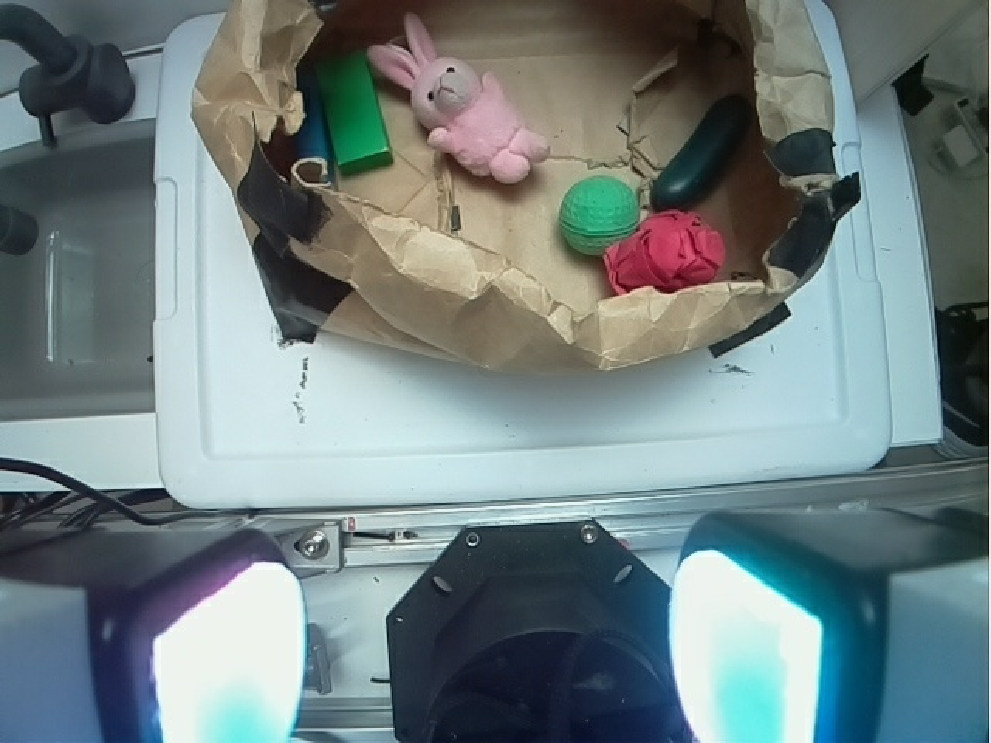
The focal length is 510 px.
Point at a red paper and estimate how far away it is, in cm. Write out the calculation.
Location: (665, 251)
Opposite edges: (606, 265), (724, 239)
Apparent size = sqrt((724 - 606)^2 + (265 - 239)^2) = 121 px
True size: about 6.1 cm
Depth = focal length * true size / apparent size = 510 * 6.1 / 121 = 25.7 cm
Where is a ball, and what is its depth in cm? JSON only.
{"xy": [600, 214], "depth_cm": 26.1}
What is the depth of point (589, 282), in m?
0.28
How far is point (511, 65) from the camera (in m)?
0.29
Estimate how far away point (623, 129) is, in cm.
29.1
